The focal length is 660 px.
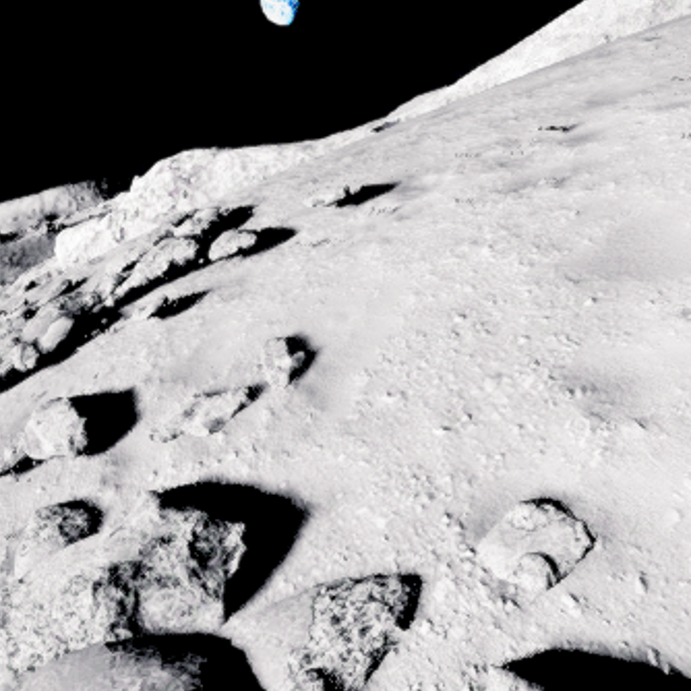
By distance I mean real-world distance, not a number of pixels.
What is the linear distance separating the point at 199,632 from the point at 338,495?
124 centimetres

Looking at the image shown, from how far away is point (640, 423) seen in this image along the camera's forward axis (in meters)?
4.26

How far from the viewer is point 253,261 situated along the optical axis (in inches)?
361

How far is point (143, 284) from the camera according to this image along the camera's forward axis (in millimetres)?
10112

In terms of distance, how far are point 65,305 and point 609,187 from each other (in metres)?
8.21

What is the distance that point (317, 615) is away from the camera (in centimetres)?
396

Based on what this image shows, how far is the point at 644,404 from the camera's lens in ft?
14.2

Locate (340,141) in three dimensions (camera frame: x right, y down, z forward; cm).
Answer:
(-19, -522, 1662)

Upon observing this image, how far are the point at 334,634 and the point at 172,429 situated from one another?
277 cm

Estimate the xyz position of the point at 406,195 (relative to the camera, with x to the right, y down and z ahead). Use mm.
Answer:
(738, -1974, 8695)

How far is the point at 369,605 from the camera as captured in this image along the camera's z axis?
389cm

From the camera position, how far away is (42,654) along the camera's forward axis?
4.23 meters

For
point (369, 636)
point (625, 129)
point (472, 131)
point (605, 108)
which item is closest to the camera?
point (369, 636)

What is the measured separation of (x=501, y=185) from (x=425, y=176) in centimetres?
171

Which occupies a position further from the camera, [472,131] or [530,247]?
[472,131]

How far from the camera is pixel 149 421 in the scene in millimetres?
6515

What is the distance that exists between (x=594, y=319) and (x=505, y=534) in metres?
1.82

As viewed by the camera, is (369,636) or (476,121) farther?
(476,121)

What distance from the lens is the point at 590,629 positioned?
11.5ft

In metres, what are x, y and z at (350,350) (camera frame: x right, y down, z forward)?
(0.00, 0.02, 5.96)

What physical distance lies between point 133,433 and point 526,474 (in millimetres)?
3839

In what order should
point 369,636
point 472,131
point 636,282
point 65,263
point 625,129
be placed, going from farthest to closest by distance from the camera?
1. point 65,263
2. point 472,131
3. point 625,129
4. point 636,282
5. point 369,636

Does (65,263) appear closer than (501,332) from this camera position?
No
